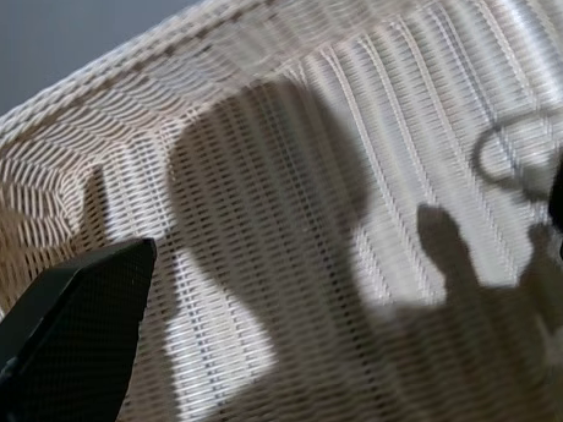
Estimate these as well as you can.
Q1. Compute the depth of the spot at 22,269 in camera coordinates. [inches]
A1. 13.2

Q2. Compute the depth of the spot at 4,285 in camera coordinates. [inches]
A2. 12.6

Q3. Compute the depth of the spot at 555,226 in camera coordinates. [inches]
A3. 9.8

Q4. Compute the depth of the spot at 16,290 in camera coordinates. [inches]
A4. 12.8

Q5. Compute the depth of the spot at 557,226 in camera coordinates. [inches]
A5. 9.7

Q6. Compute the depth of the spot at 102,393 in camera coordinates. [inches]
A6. 3.3

